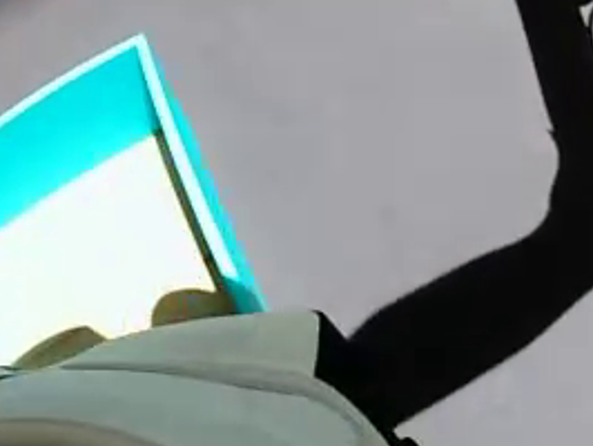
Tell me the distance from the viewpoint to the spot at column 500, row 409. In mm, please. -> 378 mm
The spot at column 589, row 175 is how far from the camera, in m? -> 0.441 m
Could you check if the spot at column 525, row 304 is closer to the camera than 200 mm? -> no
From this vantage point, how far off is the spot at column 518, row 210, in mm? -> 432 mm
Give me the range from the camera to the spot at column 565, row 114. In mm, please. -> 463 mm
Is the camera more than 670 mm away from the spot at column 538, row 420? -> no
